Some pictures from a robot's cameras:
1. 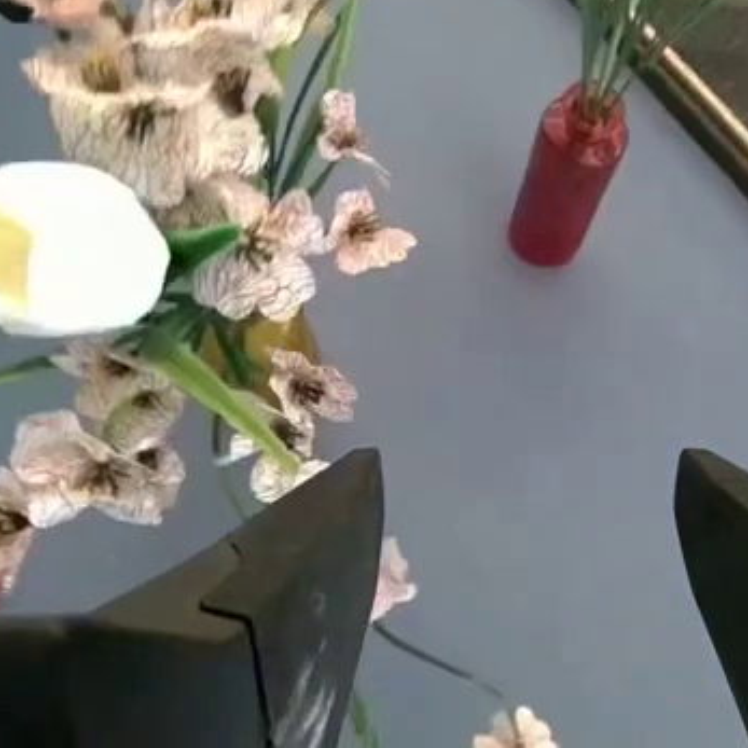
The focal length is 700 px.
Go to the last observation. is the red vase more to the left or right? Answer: right
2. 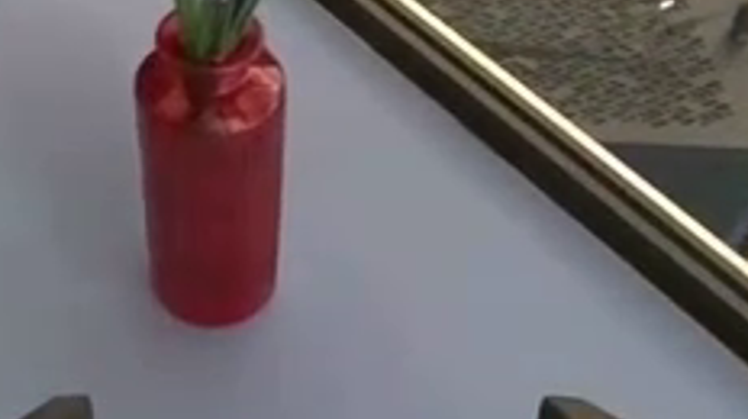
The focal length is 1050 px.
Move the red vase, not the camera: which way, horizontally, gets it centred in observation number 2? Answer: right
